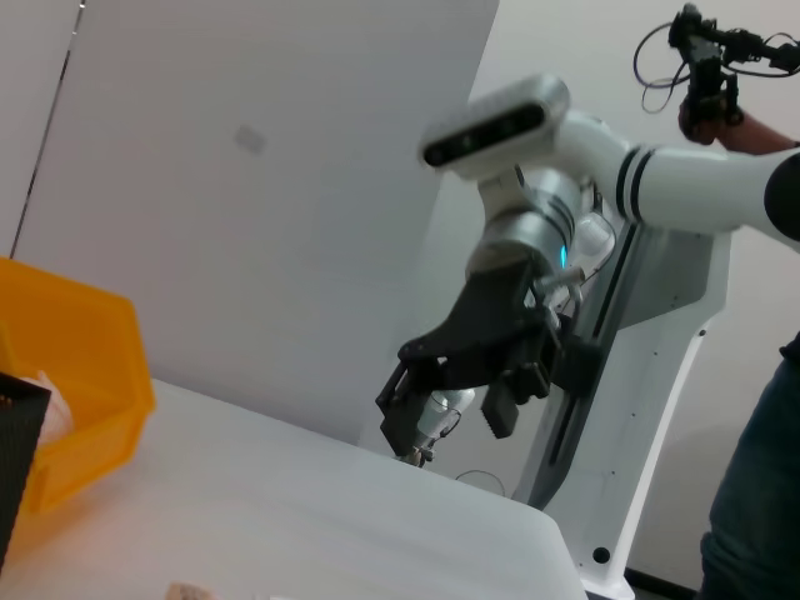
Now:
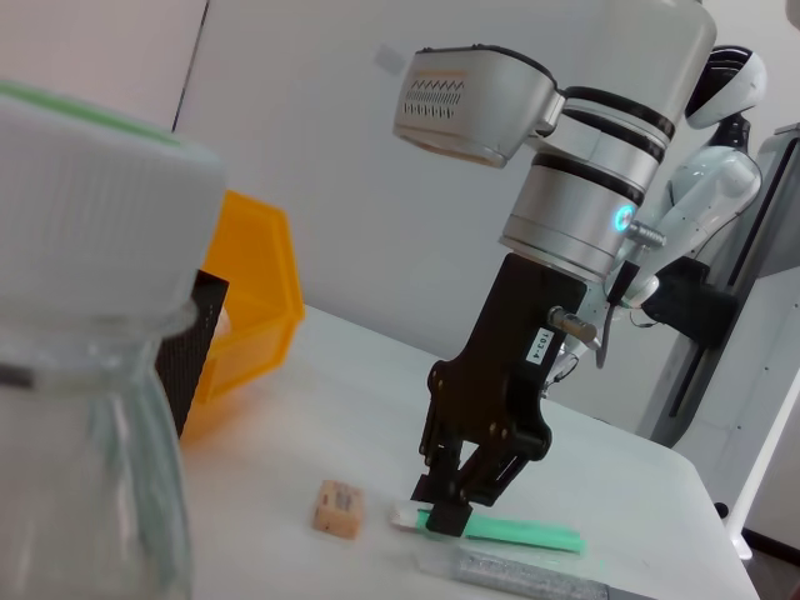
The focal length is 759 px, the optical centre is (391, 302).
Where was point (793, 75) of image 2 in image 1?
[640, 140]
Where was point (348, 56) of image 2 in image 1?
[206, 136]
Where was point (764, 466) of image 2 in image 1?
[638, 509]
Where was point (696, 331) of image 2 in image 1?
[568, 382]
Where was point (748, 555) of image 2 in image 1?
[630, 597]
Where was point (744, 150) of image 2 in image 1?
[599, 211]
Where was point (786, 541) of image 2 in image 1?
[668, 579]
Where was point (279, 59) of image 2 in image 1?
[135, 139]
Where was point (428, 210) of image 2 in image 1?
[293, 284]
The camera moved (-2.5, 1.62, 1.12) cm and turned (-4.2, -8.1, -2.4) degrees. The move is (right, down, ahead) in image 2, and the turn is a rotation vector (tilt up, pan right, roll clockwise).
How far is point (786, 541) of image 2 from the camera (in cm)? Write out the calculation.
In image 1: (668, 579)
Lens distortion: small
Without the rotation = (668, 579) rotated by (4.2, 8.1, 2.4) degrees = (777, 547)
Disparity in x = 777 - 786 = -9 px, too small to triangulate
Depth by eye ≈ 273.7 cm
